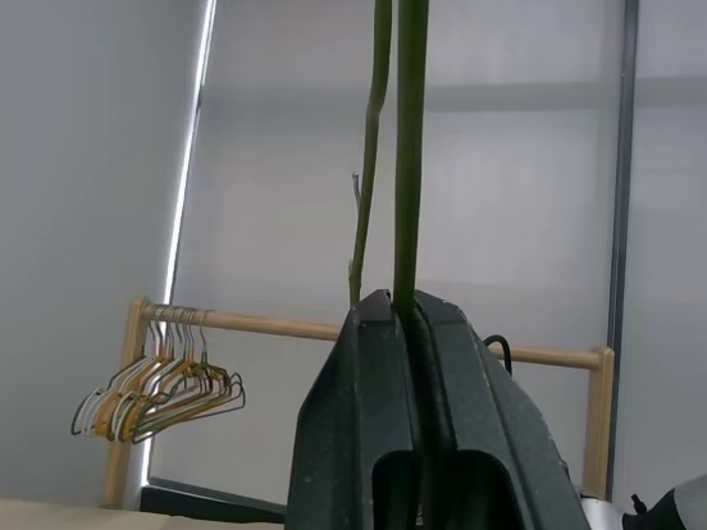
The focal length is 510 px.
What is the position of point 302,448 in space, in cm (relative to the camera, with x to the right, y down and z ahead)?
(-0.6, 2.3, 6.3)

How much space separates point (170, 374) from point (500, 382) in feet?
2.623

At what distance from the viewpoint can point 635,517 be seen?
36.9cm

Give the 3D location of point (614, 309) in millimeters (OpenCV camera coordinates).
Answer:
(652, 111, 1259)

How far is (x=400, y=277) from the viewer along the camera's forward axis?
0.276ft

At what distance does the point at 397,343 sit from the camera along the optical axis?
7.3 centimetres

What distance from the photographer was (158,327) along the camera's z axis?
81.9 centimetres

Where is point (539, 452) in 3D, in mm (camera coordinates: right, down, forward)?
(23, 24, 63)

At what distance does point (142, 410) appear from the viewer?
70.8 centimetres

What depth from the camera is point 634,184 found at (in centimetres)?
129.9

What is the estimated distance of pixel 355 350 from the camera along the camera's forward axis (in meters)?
0.072

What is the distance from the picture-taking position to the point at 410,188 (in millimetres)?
81

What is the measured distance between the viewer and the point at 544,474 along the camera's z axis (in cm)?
6.1
